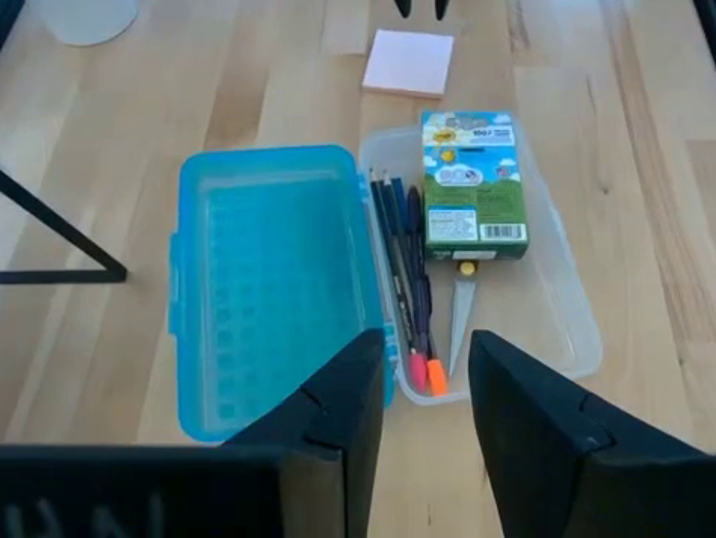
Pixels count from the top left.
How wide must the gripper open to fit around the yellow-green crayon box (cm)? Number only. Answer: 7.0
